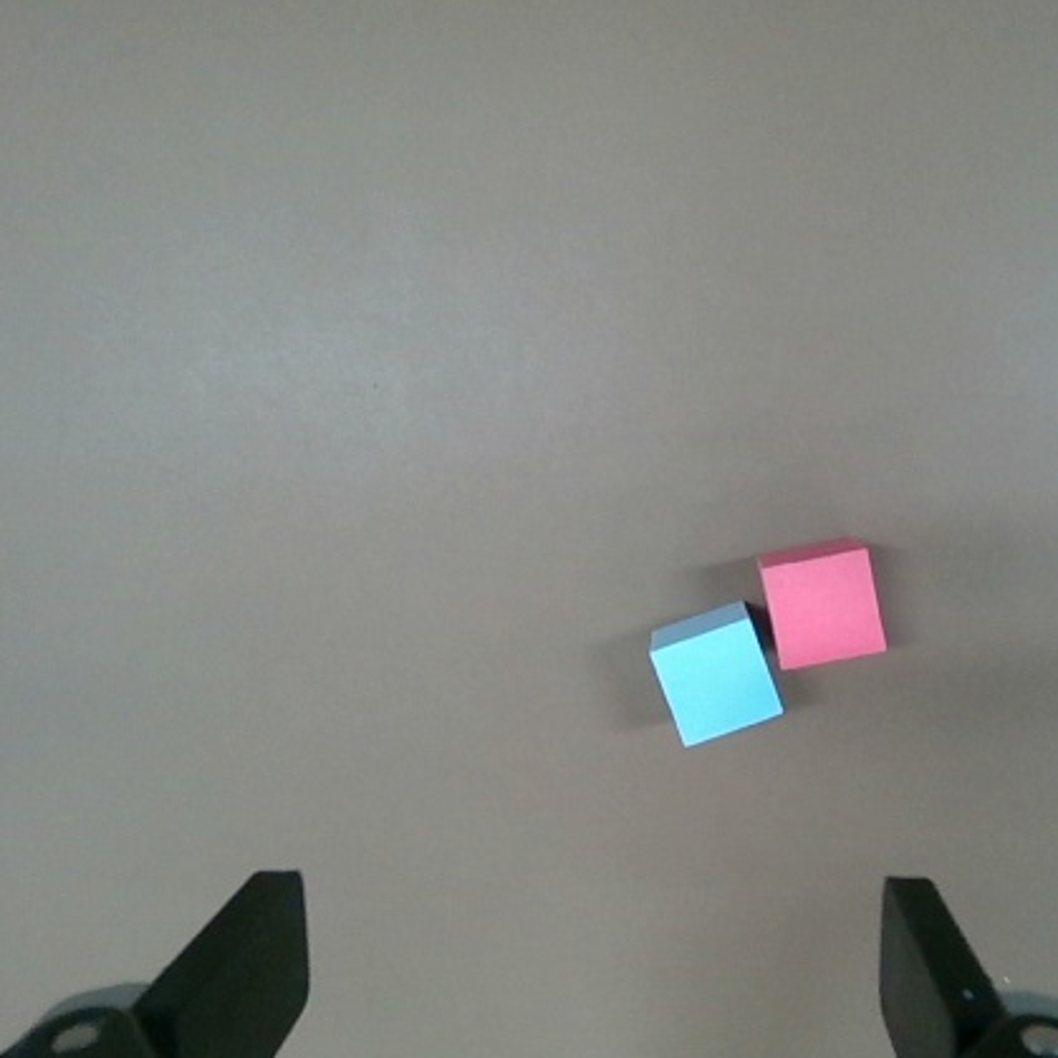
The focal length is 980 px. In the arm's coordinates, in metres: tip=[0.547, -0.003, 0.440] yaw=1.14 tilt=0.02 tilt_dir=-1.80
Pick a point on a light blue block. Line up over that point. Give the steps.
Light blue block: pixel (710, 665)
Where the gripper would land: (655, 597)
Error right in the image ≈ 0.032 m
Error up in the image ≈ -0.031 m
Image right, in the arm's axes = (cos(yaw), sin(yaw)) = (cos(1.14), sin(1.14)) = (0.418, 0.909)
Image up, in the arm's axes = (-sin(yaw), cos(yaw)) = (-0.909, 0.418)
Move = error right × image right + error up × image up = 0.032 × (0.418, 0.909) + (-0.031) × (-0.909, 0.418) = (0.042, 0.016) m
Target = tip + move = (0.547, -0.003) + (0.042, 0.016) = (0.589, 0.013) m
Distance to move = √(0.042² + 0.016²) = 0.045 m
Lined up to begin with (within 0.02 m)? 0.045 ≥ 0.02, so no
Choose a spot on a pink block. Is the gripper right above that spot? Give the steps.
Pink block: pixel (816, 584)
Where the gripper would land: (655, 597)
Error right in the image ≈ 0.092 m
Error up in the image ≈ 0.014 m
Image right, in the arm's axes = (cos(yaw), sin(yaw)) = (cos(1.14), sin(1.14)) = (0.418, 0.909)
Image up, in the arm's axes = (-sin(yaw), cos(yaw)) = (-0.909, 0.418)
Move = error right × image right + error up × image up = 0.092 × (0.418, 0.909) + 0.014 × (-0.909, 0.418) = (0.026, 0.089) m
Target = tip + move = (0.547, -0.003) + (0.026, 0.089) = (0.573, 0.086) m
Distance to move = √(0.026² + 0.089²) = 0.093 m
Lined up (within 0.02 m)? 0.093 ≥ 0.02, so no
